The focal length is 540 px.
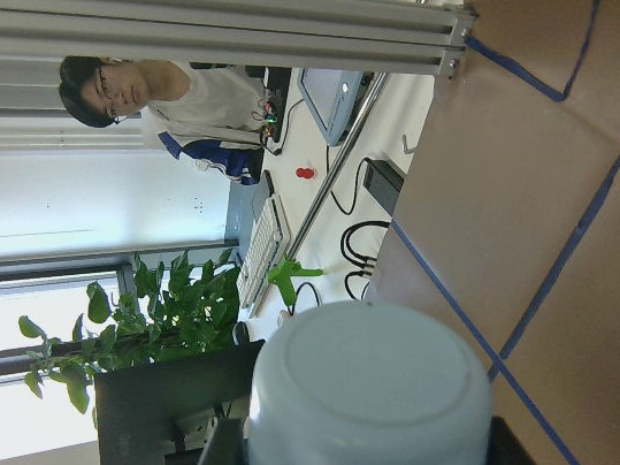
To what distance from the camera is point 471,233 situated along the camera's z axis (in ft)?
1.920

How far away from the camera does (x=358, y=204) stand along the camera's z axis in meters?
0.963

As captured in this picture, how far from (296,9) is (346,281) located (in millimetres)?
618

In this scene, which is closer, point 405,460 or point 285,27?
point 405,460

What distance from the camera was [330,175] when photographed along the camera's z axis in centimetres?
104.9

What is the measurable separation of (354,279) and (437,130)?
0.420 meters

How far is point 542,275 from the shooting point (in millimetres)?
492

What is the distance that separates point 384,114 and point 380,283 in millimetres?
285

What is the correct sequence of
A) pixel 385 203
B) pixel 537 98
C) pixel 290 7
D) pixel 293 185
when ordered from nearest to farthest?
1. pixel 290 7
2. pixel 537 98
3. pixel 385 203
4. pixel 293 185

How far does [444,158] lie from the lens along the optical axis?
0.622 m

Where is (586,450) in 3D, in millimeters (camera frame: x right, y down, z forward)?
(236, 186, 447)

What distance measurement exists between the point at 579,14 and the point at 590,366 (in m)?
0.297

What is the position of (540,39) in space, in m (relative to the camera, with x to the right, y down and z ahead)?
(0.210, -0.176, 0.491)

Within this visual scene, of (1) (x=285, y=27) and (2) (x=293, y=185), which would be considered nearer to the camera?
(1) (x=285, y=27)

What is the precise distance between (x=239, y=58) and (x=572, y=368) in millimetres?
392

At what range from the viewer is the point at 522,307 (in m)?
0.514

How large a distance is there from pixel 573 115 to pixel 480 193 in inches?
5.23

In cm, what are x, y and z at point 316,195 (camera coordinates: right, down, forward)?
(1.4, -7.7, 111.2)

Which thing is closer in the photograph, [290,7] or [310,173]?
[290,7]

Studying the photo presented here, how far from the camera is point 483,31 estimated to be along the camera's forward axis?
55.2 centimetres

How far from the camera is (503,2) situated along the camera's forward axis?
1.729 ft

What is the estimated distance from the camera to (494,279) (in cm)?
55.3

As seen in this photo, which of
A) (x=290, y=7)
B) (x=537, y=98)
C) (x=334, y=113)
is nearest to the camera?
(x=290, y=7)
